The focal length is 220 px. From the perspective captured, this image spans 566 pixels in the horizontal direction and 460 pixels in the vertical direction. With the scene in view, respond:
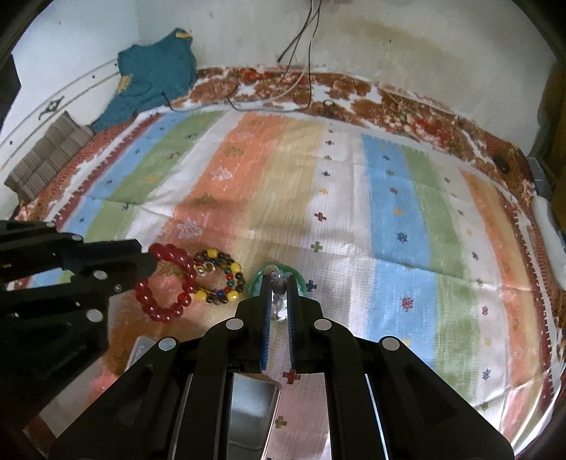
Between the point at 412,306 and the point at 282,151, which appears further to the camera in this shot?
the point at 282,151

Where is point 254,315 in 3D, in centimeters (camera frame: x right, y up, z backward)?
(-1.2, -3.5, -8.7)

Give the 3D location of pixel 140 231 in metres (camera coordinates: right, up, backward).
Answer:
(-0.224, 0.000, -0.294)

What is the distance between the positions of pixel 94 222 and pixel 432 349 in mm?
594

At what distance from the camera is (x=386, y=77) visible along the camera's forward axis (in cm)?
62.5

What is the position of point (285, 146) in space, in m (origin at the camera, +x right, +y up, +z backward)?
(0.007, 0.182, -0.442)

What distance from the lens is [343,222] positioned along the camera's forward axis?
326mm

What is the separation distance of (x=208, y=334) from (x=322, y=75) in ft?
2.916

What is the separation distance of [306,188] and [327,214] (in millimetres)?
66

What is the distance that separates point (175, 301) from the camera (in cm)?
24.1

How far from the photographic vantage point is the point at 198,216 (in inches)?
12.70

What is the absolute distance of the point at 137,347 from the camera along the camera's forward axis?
0.489 feet

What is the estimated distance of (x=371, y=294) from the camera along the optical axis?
25.7cm

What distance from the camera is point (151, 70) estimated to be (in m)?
0.595

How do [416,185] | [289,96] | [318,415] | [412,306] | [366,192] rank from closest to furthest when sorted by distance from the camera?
1. [318,415]
2. [412,306]
3. [366,192]
4. [416,185]
5. [289,96]

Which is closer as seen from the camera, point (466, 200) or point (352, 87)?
point (466, 200)

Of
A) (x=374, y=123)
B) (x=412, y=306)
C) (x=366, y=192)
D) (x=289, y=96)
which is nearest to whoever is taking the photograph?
(x=412, y=306)

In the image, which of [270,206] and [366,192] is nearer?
[270,206]

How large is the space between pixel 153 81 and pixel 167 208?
0.677 metres

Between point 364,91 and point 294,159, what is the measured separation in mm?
496

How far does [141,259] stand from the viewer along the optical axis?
10.7 centimetres

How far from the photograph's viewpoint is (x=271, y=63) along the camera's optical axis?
71.5 centimetres

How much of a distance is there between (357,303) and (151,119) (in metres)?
0.741
